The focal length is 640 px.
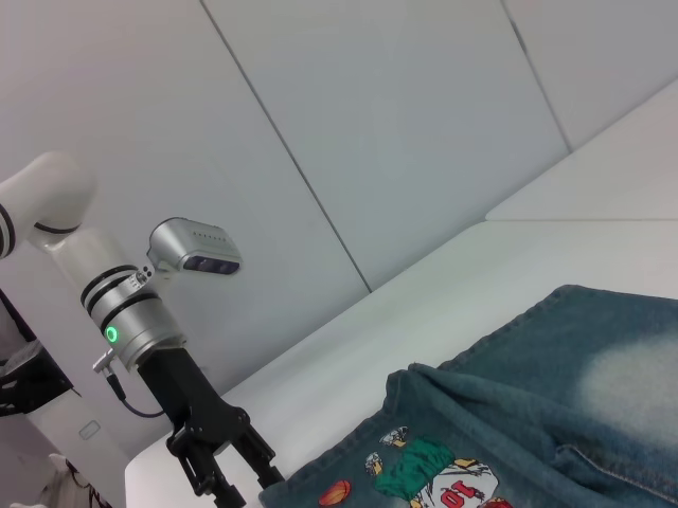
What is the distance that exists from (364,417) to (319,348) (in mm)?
234

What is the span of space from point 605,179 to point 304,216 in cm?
39.7

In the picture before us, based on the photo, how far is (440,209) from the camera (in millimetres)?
954

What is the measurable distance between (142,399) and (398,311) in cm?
35.9

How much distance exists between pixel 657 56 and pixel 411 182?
0.472 metres

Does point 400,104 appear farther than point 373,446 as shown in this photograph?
Yes

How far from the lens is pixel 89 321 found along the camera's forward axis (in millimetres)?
820

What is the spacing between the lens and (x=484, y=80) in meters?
0.951

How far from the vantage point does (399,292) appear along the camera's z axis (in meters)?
0.853

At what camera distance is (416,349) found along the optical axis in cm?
66.9

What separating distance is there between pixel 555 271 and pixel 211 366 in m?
0.469

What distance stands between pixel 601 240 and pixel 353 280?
0.363 m

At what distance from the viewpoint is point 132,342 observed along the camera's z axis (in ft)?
1.779

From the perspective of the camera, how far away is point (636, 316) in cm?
50.9

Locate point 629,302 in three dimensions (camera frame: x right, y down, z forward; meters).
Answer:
(0.233, 0.038, 0.531)

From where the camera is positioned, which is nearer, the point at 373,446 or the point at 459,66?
the point at 373,446

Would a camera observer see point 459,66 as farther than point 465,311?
Yes

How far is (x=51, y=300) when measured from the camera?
80.1 cm

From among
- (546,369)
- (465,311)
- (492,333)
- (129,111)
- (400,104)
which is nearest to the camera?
(546,369)

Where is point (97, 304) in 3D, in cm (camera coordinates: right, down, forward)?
(-21.6, 4.2, 56.4)

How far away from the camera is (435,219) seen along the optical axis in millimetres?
954

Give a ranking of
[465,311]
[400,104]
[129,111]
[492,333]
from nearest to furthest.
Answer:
[492,333] → [465,311] → [129,111] → [400,104]

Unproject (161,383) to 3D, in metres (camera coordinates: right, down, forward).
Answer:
(-0.151, 0.106, 0.532)
